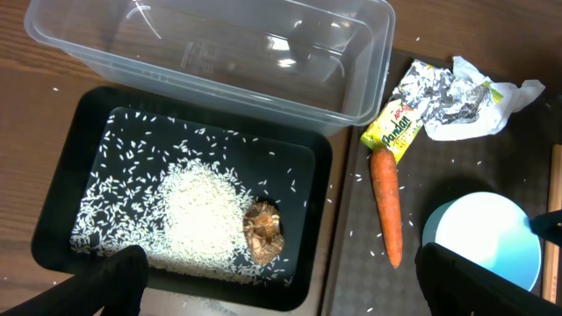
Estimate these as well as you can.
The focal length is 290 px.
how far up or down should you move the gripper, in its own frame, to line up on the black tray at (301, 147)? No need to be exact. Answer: down by 68 mm
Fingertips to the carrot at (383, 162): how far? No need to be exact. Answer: 255 mm
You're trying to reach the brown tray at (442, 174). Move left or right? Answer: right
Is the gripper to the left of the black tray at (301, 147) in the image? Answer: yes
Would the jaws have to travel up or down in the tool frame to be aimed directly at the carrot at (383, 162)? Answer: down
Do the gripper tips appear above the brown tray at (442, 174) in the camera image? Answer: no
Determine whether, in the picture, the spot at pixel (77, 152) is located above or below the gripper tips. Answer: above
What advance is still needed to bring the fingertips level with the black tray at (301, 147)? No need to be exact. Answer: 243 mm
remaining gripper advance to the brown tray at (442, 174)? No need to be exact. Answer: 239 mm
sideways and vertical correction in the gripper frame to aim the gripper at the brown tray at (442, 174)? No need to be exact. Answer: right by 199 mm; down by 102 mm
